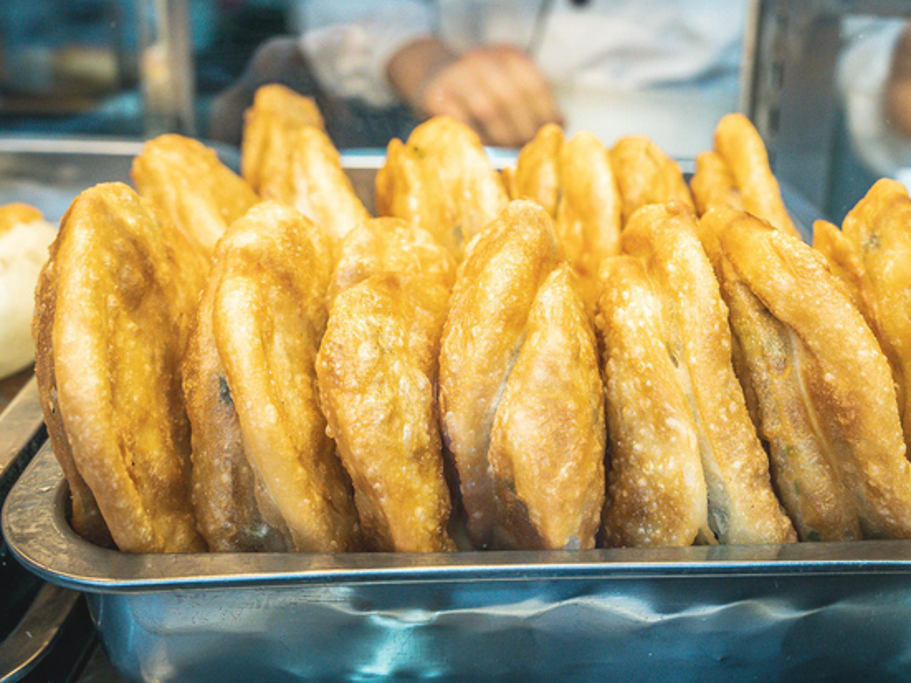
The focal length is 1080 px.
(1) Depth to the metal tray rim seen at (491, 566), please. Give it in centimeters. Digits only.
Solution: 32.1
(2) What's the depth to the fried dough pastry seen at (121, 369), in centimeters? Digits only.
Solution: 34.4
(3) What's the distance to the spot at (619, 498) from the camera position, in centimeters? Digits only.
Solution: 36.0
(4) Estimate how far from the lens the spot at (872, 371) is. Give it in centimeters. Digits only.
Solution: 34.1
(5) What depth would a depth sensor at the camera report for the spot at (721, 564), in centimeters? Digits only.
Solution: 32.6
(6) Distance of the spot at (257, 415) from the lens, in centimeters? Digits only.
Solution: 32.6
